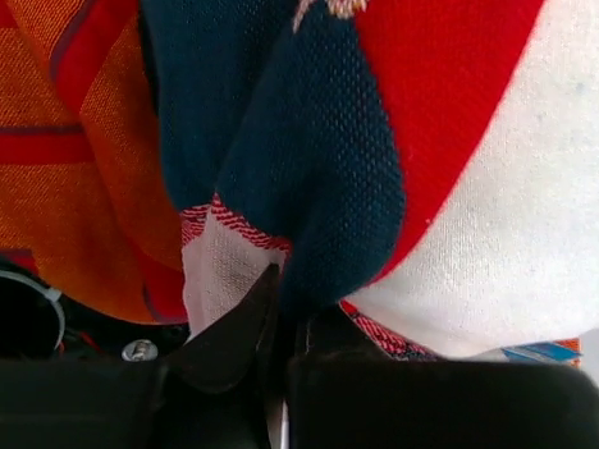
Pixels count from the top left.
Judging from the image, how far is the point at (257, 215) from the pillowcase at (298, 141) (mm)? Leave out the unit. 26
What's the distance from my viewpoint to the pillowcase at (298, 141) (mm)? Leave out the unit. 114
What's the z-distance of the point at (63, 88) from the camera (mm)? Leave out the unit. 190
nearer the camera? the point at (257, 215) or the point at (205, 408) point at (205, 408)
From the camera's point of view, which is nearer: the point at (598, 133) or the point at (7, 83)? point at (598, 133)
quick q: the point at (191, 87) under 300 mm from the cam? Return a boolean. true
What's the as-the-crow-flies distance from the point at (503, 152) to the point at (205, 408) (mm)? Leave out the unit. 113
